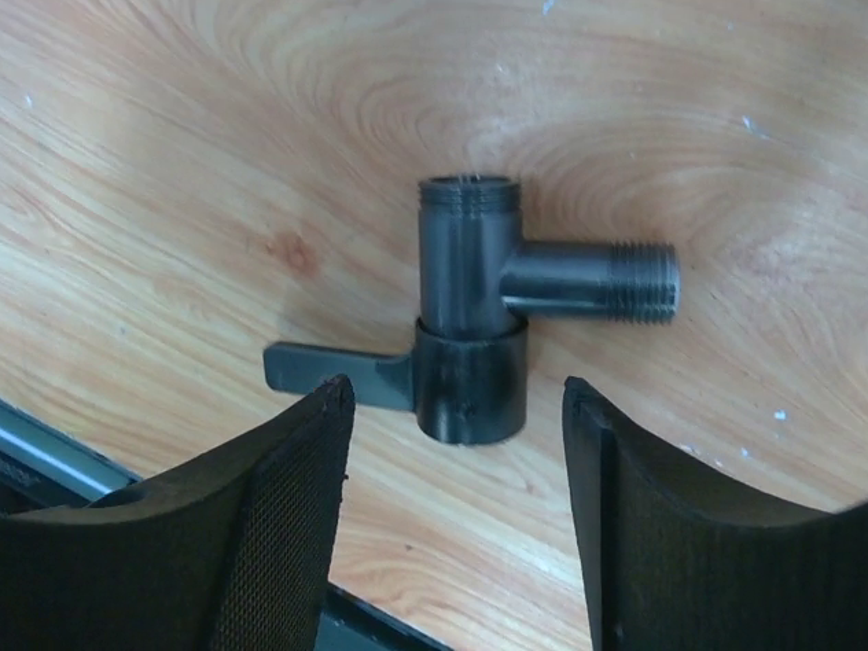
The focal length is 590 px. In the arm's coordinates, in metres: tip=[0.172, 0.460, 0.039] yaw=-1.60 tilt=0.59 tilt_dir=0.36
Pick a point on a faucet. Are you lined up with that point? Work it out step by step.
Faucet: pixel (499, 279)
Where the gripper would land: (459, 395)
Gap right in the picture ≈ 0.009 m
Gap up in the picture ≈ 0.030 m
Picture right, in the arm's axes = (cos(yaw), sin(yaw)) = (cos(-1.60), sin(-1.60)) = (-0.029, -1.000)
Picture up, in the arm's axes = (-sin(yaw), cos(yaw)) = (1.000, -0.029)
Move = gap right × picture right + gap up × picture up = 0.009 × (-0.029, -1.000) + 0.030 × (1.000, -0.029) = (0.030, -0.010) m
Goal = tip + move = (0.172, 0.460) + (0.030, -0.010) = (0.202, 0.450) m
Length of the move = √(0.030² + (-0.010)²) = 0.032 m
Lined up (within 0.02 m)? 0.032 ≥ 0.02, so no
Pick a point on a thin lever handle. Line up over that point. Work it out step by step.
Thin lever handle: pixel (301, 366)
Where the gripper would land: (459, 395)
Gap right in the picture ≈ -0.050 m
Gap up in the picture ≈ -0.001 m
Picture right, in the arm's axes = (cos(yaw), sin(yaw)) = (cos(-1.60), sin(-1.60)) = (-0.029, -1.000)
Picture up, in the arm's axes = (-sin(yaw), cos(yaw)) = (1.000, -0.029)
Move = gap right × picture right + gap up × picture up = -0.050 × (-0.029, -1.000) + (-0.001) × (1.000, -0.029) = (0.000, 0.050) m
Goal = tip + move = (0.172, 0.460) + (0.000, 0.050) = (0.172, 0.510) m
Length of the move = √(0.000² + 0.050²) = 0.050 m
Already lined up (within 0.02 m)? 0.050 ≥ 0.02, so no
